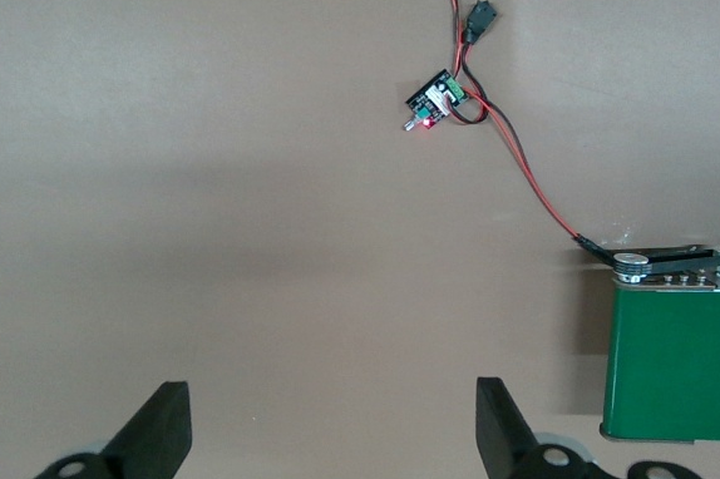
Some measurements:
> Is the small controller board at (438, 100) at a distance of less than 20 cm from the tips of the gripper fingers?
No
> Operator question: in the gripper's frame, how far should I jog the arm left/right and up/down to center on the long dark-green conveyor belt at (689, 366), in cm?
Right by 30.7 cm, then down by 10.9 cm
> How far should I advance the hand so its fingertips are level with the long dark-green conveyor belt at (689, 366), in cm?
27.1 cm
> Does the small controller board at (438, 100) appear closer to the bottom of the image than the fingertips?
No
